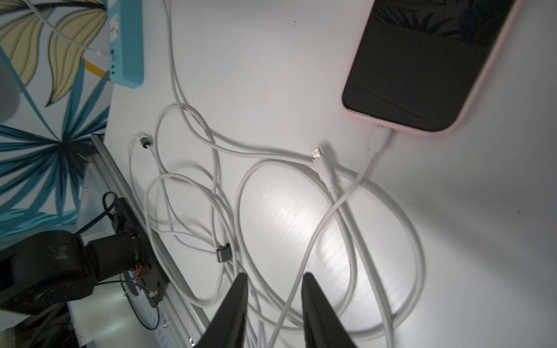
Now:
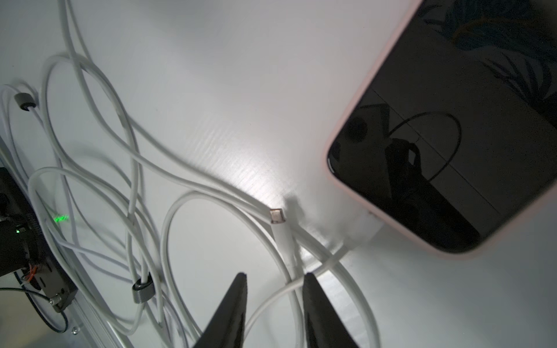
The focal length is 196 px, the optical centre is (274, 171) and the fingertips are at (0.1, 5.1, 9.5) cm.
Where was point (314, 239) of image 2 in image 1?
[347, 169]
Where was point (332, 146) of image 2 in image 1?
[342, 92]
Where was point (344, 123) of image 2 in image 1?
[349, 71]
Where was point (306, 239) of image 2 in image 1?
[341, 169]
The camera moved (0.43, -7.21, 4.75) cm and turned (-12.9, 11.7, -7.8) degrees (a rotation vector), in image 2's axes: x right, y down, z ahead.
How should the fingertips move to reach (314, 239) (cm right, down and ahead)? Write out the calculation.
In image 1: (347, 169)
Lens distortion: small
With the camera's turn undone = (347, 169) rotated by (12.9, -11.7, 7.8) degrees = (308, 132)
Disparity in y = 132 - 239 = -107 px
Pixels from centre = 132 - 171 = -39 px
Depth = (focal length * move down - pixels from centre * move ahead) / disparity = (196 * (-7.21) - (-39) * 4.75) / (-107) = (-1413.16 - (-185.25)) / (-107) = -1227.91 / (-107) = 11.5 cm
Right of the camera ~ 2.3 cm
Down from the camera ~ 3.7 cm
Offset = (right, down, depth) - fingertips = (2.3, 3.7, 11.5) - (0.1, 5.1, 9.5) = (2.2, -1.4, 2.0) cm
Between the fingers? no
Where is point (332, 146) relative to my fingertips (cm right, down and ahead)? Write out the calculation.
In image 1: (342, 92)
Lens distortion: small
With the camera's turn undone = (342, 92) rotated by (12.9, -11.7, 7.8) degrees = (318, 50)
Disparity in y = 50 - 146 = -96 px
Pixels from centre = 50 - 171 = -121 px
Depth = (focal length * move down - pixels from centre * move ahead) / disparity = (196 * (-7.21) - (-121) * 4.75) / (-96) = (-1413.16 - (-574.75)) / (-96) = -838.41 / (-96) = 8.7 cm
Right of the camera = (x - centre x) * depth / focal length = (332 - 274) * 8.7 / 196 = 2.6 cm
Down from the camera = (y - centre y) * depth / focal length = (146 - 171) * 8.7 / 196 = -1.1 cm
Offset = (right, down, depth) - fingertips = (2.6, -1.1, 8.7) - (0.1, 5.1, 9.5) = (2.5, -6.2, -0.8) cm
Between the fingers? no
